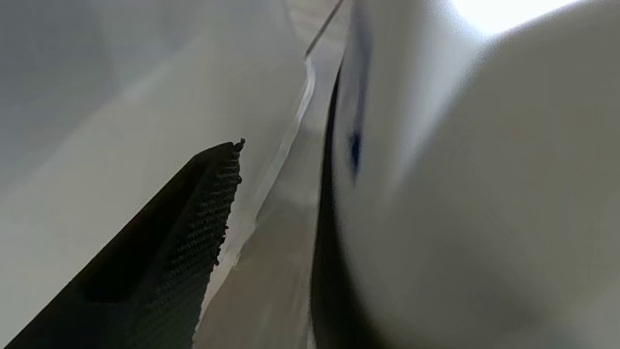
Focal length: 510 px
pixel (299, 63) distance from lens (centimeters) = 35.6
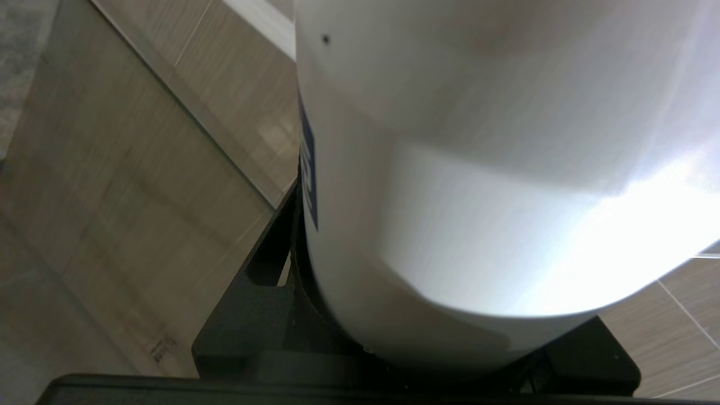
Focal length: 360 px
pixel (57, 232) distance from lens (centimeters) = 95.4
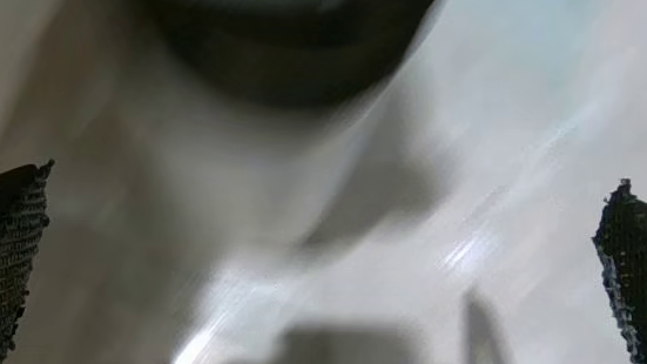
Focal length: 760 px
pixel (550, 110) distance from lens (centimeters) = 29.0
